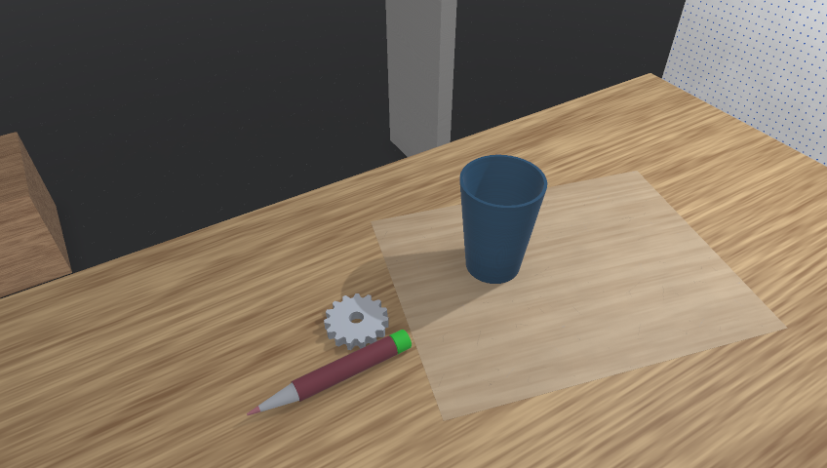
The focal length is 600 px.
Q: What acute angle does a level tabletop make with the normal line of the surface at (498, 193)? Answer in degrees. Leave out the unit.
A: 6
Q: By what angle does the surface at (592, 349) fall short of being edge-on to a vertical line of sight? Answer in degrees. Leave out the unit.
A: 90
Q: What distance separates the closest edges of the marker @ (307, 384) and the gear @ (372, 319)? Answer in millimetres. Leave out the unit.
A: 5
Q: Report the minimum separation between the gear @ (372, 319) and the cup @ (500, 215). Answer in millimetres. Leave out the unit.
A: 98
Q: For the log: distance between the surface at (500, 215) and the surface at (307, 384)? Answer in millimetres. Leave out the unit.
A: 218
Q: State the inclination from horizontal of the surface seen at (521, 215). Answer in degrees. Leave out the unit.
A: 84
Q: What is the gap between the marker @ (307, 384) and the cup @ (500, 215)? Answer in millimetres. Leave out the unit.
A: 103
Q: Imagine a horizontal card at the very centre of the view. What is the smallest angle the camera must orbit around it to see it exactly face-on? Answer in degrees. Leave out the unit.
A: 48
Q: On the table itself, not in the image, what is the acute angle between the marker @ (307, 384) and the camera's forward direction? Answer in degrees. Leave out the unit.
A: 59
